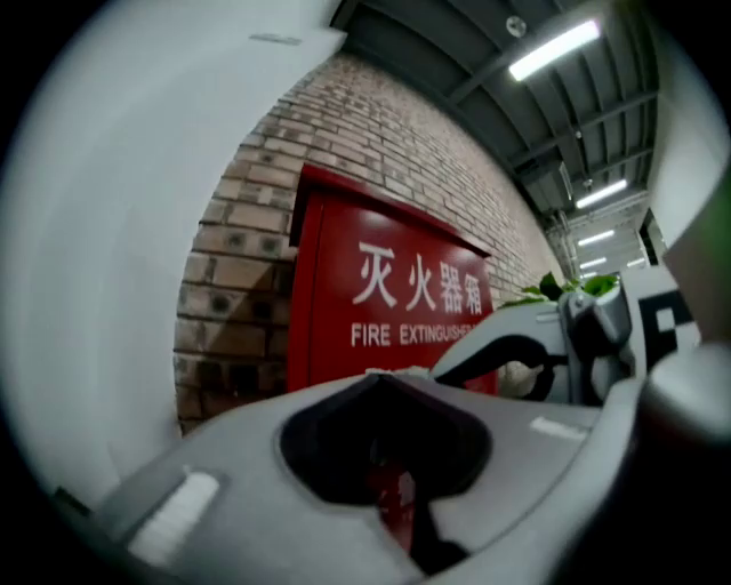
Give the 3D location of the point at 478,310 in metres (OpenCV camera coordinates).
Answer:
(0.174, 0.033, 0.256)

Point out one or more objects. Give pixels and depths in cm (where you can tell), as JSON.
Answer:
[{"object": "brick wall", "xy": [246, 229], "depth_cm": 29.4}, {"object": "green plant", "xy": [571, 285]}]

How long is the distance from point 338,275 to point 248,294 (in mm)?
233

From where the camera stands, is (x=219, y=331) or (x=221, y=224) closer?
(x=219, y=331)

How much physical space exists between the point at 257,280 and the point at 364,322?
9.96 inches

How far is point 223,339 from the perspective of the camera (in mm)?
241

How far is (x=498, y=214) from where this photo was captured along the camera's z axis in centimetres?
103.6

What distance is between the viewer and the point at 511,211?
1296mm

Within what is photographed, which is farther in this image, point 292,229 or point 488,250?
point 488,250

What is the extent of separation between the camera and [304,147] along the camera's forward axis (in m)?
0.39

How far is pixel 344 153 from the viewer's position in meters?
0.45

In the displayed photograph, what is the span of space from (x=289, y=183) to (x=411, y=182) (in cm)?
43.7

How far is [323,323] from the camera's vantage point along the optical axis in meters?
0.14

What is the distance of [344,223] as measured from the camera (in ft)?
0.55

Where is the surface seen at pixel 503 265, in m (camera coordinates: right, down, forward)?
(0.756, -0.142, 0.849)

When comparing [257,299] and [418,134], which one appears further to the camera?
[418,134]

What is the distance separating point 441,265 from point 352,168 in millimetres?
426

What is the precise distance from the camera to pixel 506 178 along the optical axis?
1.73 m
